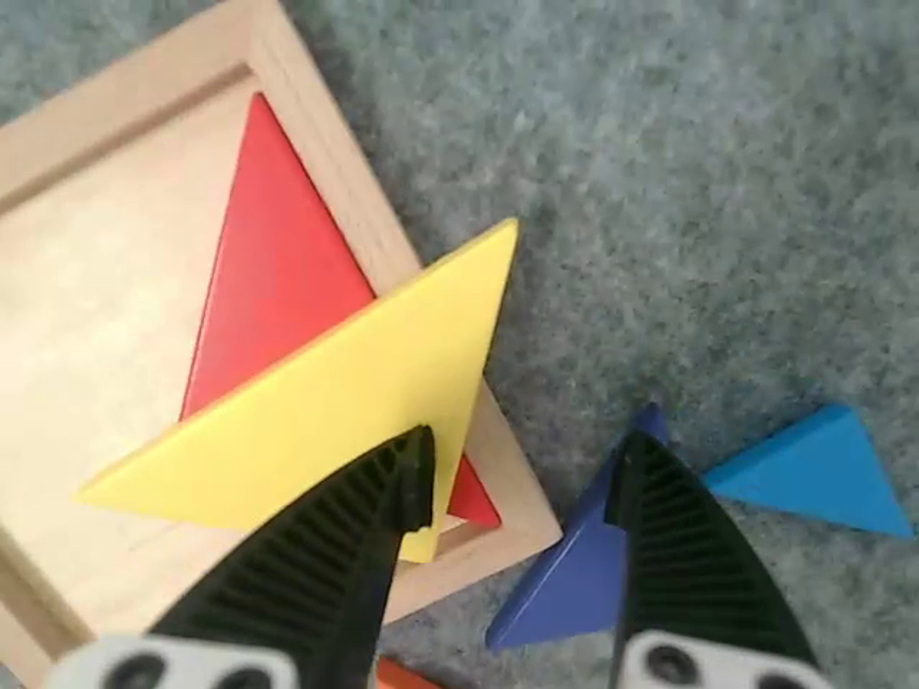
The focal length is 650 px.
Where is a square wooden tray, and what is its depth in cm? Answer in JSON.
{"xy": [131, 98], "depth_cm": 11.3}
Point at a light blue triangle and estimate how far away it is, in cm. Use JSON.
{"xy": [804, 475], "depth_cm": 13.5}
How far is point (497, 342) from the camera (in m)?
0.134
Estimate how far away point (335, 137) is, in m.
0.115
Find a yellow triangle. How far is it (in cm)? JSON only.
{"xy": [346, 389], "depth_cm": 12.3}
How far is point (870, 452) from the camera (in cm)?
13.5
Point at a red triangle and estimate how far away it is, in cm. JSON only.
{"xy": [274, 274], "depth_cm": 12.1}
